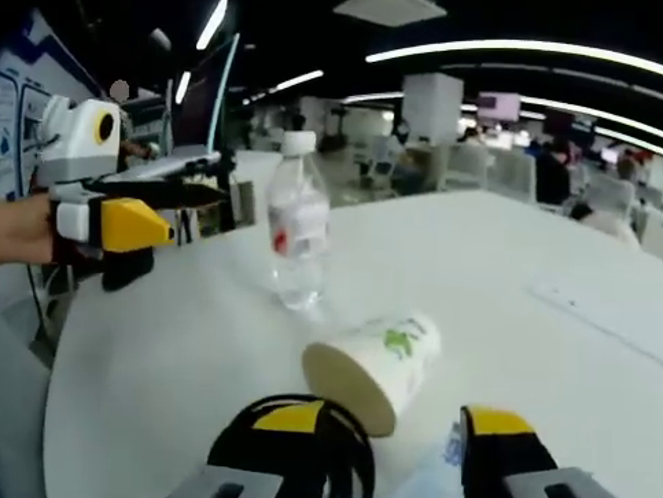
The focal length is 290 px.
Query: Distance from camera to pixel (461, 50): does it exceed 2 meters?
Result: yep
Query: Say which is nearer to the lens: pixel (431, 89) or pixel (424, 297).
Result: pixel (424, 297)
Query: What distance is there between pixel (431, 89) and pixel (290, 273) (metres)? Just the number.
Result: 5.94
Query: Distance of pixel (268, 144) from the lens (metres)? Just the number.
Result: 5.63
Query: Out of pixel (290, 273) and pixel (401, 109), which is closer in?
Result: pixel (290, 273)
